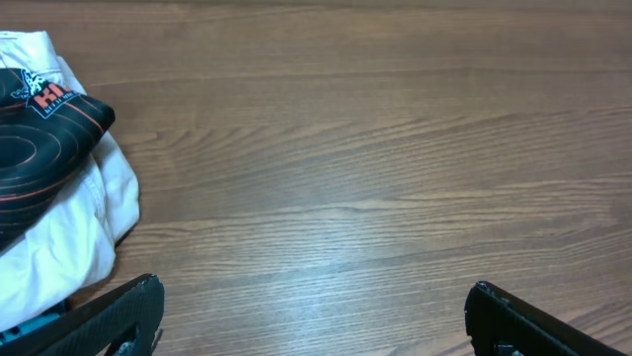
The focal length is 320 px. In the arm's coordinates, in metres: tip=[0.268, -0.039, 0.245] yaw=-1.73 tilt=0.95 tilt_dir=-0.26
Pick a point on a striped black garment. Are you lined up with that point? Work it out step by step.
Striped black garment: pixel (55, 122)
Going straight down, the gripper lands at: (279, 332)
Gap right in the picture ≈ -0.207 m
Gap up in the picture ≈ 0.156 m
Picture right, in the arm's axes = (cos(yaw), sin(yaw)) = (cos(-1.73), sin(-1.73)) = (-0.159, -0.987)
Picture up, in the arm's axes = (-sin(yaw), cos(yaw)) = (0.987, -0.159)
Move = gap right × picture right + gap up × picture up = -0.207 × (-0.159, -0.987) + 0.156 × (0.987, -0.159) = (0.187, 0.180) m
Goal = tip + move = (0.268, -0.039) + (0.187, 0.180) = (0.455, 0.141) m
Distance to move = √(0.187² + 0.180²) = 0.260 m
Lined up (within 0.02 m)? 0.260 ≥ 0.02, so no
